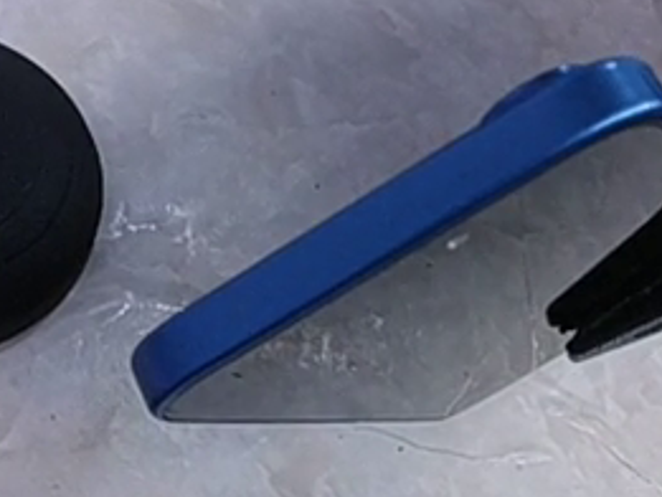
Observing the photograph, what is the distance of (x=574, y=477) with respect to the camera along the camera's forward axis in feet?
0.945

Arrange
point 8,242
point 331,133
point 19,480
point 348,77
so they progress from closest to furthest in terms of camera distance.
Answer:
point 19,480
point 8,242
point 331,133
point 348,77

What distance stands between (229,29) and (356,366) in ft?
0.839

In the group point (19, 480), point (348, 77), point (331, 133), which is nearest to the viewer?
point (19, 480)

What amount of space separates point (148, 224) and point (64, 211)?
3.5cm

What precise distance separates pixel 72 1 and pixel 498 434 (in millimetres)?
221

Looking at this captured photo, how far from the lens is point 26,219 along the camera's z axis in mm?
245

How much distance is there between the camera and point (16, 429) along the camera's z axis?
0.742 feet

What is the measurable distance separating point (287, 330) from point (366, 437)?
0.182 metres

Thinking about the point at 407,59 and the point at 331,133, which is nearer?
the point at 331,133

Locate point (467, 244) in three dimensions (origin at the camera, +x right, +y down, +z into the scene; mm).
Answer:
(15, 0, 98)

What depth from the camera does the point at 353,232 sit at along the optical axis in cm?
9.1

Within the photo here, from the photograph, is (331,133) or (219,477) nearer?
(219,477)

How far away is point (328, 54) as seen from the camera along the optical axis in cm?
36.9

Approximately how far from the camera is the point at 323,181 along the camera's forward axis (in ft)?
1.066

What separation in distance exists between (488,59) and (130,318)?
23.3 centimetres

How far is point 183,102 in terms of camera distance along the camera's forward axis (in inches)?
12.62

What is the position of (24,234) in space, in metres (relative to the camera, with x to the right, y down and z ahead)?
(-0.086, -0.003, 0.243)

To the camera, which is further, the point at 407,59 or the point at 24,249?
the point at 407,59

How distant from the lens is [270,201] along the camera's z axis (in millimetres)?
310

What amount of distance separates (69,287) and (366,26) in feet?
0.652

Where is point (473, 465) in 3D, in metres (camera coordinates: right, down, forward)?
(0.044, 0.069, 0.277)

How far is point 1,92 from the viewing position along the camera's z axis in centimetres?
26.2
